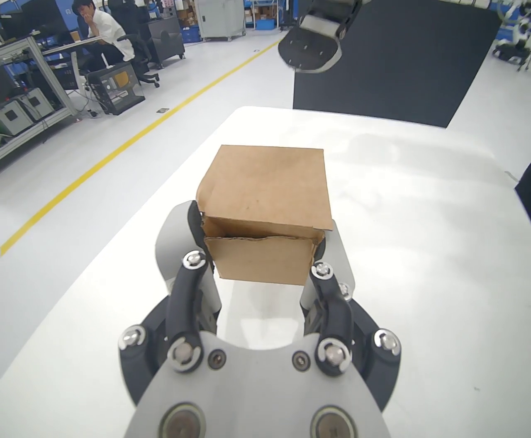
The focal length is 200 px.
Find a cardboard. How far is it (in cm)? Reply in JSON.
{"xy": [264, 204], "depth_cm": 11.4}
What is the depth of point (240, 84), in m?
2.637
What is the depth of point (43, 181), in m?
1.551
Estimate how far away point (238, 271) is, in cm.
14.8
